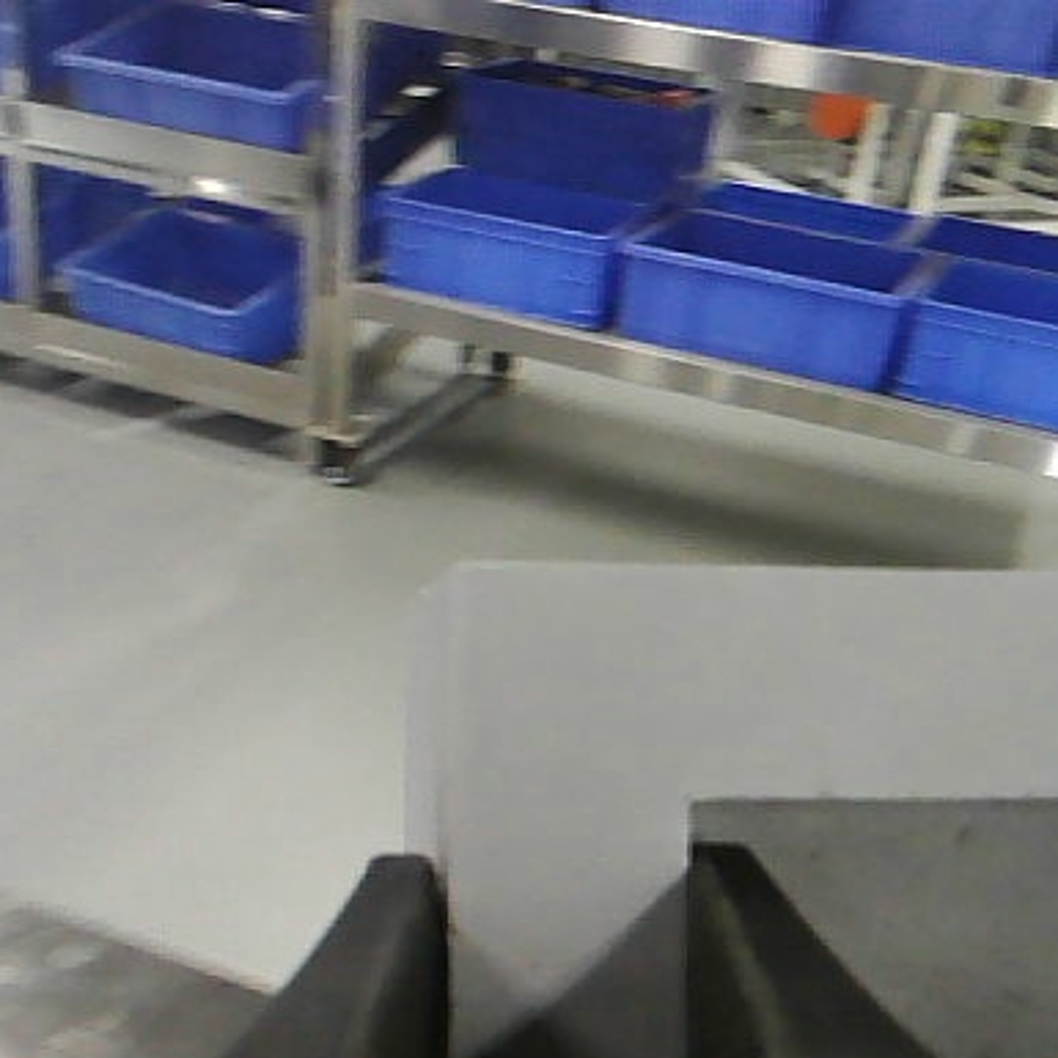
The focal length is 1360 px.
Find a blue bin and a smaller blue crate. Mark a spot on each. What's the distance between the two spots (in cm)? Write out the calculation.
Blue bin: at (531, 122), depth: about 260.6 cm
Smaller blue crate: at (490, 240), depth: about 234.9 cm
Offset across the image: about 30.1 cm
Depth offset = 260.6 - 234.9 = 25.7 cm
Distance = sqrt(offset across the image^2 + depth offset^2) = sqrt(30.1^2 + 25.7^2) = 39.6 cm
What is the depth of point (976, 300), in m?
2.36
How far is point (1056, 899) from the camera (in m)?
0.13
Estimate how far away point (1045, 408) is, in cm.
217.4
